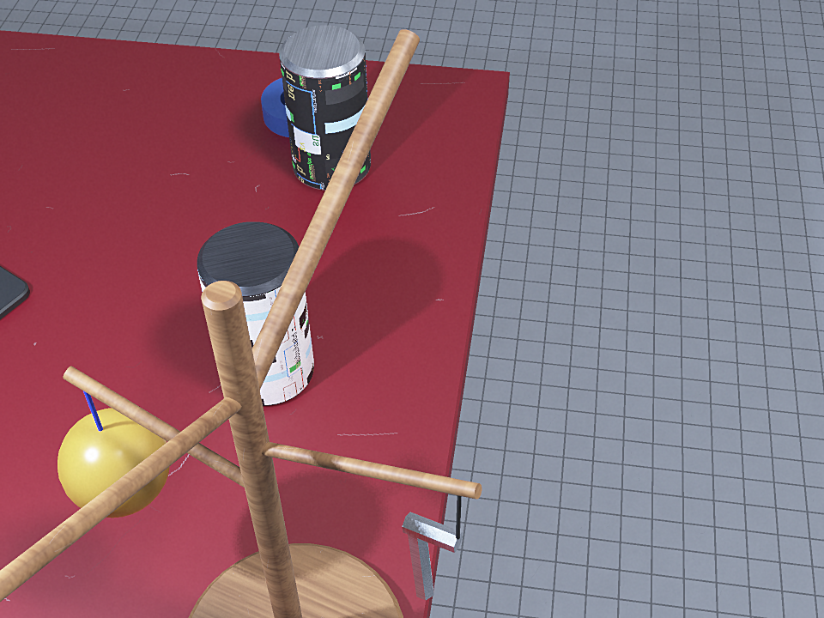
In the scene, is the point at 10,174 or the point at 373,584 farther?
the point at 10,174

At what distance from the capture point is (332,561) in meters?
0.69

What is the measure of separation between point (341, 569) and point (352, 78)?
37.4 centimetres

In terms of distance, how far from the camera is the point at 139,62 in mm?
1050

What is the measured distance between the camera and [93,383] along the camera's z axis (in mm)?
530

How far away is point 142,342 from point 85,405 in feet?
0.21

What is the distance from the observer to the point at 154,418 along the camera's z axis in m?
0.53

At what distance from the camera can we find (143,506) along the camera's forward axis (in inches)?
22.69

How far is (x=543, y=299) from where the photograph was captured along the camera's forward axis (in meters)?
1.73

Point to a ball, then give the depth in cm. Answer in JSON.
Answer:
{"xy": [107, 459], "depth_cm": 55.5}

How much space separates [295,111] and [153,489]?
391 millimetres

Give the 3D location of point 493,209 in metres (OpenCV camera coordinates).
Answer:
(0.135, -0.166, 1.860)

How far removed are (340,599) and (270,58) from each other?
1.858 feet

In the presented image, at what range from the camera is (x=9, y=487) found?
74.1 centimetres

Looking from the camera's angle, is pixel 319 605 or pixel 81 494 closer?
pixel 81 494

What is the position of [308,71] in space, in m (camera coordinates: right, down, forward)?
(-0.078, -0.178, 0.838)

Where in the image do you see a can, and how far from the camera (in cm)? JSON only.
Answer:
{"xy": [323, 99], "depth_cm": 85.3}

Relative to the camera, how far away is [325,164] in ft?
2.96

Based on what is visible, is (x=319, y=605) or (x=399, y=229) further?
(x=399, y=229)
